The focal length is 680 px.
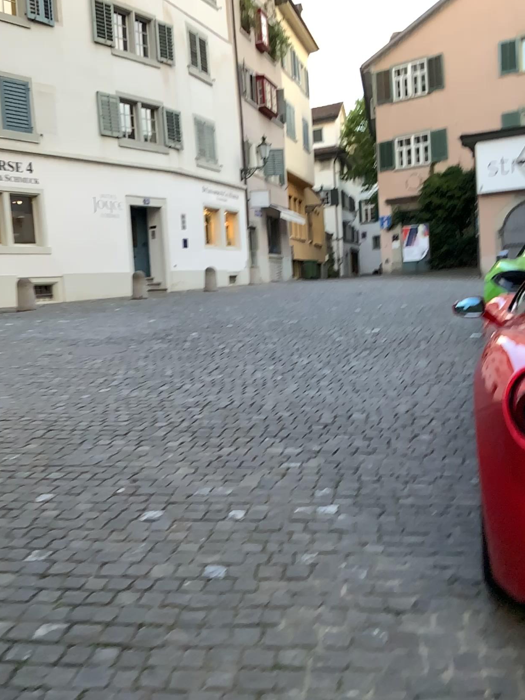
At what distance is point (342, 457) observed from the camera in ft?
13.6

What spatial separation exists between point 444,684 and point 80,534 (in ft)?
6.00

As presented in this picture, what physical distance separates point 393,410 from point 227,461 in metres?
1.46

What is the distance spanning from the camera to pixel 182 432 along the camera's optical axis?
488 cm

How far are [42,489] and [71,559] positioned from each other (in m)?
0.99

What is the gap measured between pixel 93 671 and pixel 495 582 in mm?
1311

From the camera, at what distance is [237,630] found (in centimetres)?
236

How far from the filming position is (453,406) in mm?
5017

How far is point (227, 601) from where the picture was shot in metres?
2.55

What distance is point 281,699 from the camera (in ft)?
6.55

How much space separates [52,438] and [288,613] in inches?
114

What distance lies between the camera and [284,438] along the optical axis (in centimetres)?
459

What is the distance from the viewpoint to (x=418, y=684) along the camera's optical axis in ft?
6.67

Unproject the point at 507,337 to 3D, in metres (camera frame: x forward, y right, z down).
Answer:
(2.24, 0.80, -0.04)

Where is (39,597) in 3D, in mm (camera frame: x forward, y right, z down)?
(2637, -860, 957)

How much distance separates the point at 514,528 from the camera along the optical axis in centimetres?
199

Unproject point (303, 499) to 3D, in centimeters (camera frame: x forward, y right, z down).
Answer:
(351, 21, 76)
